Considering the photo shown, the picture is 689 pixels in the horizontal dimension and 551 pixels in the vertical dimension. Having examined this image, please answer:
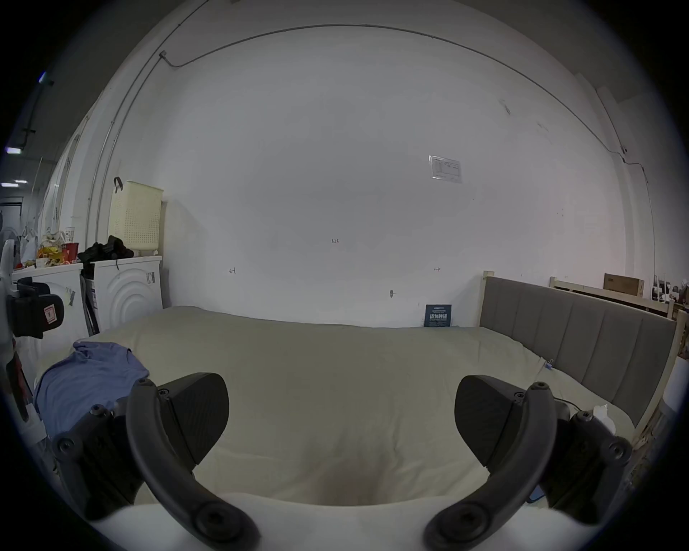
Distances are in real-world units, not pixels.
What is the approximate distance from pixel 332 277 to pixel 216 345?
697 millimetres

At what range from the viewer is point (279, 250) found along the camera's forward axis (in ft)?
3.745

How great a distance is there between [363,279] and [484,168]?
115.0 cm

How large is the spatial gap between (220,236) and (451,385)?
4.654ft

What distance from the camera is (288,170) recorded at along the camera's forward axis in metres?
1.094

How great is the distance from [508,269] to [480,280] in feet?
0.895

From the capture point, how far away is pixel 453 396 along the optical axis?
1.516 ft

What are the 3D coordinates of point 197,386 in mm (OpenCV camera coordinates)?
(-59, 44, 60)

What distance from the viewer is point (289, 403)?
450mm

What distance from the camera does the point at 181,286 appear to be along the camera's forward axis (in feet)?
3.882

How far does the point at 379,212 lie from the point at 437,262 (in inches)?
17.68

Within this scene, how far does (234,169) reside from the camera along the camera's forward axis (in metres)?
1.096

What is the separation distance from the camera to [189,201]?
112.1 cm

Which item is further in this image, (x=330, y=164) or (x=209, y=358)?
(x=330, y=164)

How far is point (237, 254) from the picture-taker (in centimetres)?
115.1

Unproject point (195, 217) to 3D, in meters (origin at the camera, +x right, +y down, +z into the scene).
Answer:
(-1.039, -0.407, 1.132)

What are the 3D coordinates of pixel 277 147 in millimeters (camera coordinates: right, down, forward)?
(-420, -808, 1078)

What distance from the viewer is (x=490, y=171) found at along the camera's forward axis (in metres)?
1.055

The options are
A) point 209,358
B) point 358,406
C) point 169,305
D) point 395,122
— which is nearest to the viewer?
point 358,406

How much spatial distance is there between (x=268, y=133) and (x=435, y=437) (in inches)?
64.64

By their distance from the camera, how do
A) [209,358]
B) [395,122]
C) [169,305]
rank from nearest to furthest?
[209,358]
[395,122]
[169,305]

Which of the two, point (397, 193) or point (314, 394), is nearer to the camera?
point (314, 394)
